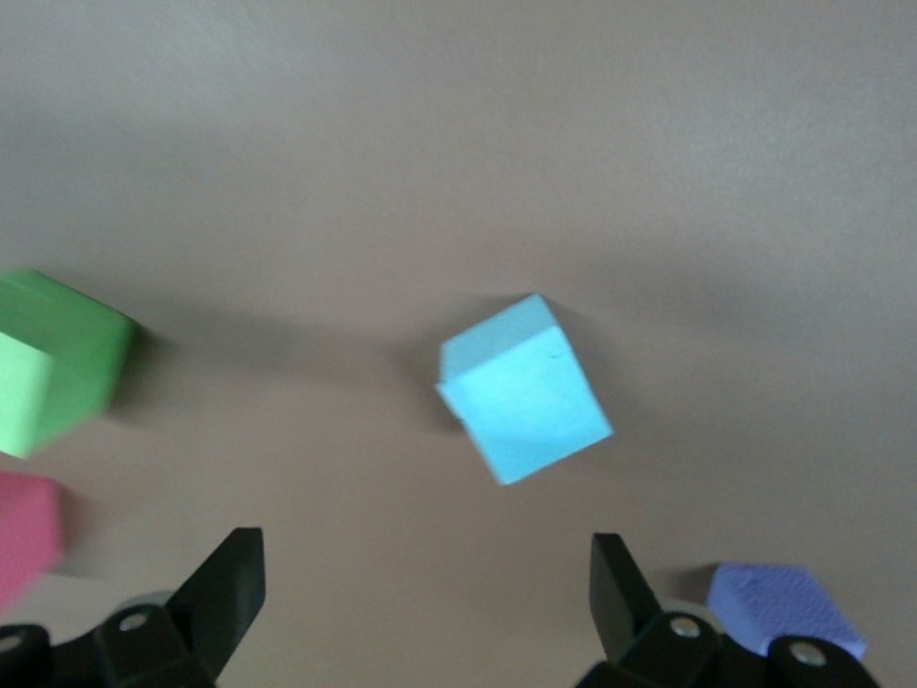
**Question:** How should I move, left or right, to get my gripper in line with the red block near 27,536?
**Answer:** Left

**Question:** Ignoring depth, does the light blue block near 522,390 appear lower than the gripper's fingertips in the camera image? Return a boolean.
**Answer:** False

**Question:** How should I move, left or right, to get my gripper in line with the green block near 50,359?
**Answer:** Left

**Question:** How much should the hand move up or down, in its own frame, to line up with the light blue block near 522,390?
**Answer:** Up: 1.4 in

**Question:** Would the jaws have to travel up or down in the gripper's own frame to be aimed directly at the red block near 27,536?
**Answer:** Down

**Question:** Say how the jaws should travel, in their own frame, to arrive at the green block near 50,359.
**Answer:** Left: 6.9 in, then up: 2.0 in, then forward: 3.5 in

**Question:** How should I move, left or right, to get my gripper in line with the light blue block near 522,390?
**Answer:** Right

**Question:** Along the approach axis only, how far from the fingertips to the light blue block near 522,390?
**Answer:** About 3.6 in

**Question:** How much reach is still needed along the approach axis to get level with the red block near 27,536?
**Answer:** About 6.0 in

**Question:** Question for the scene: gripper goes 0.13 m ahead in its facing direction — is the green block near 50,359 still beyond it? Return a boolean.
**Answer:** False

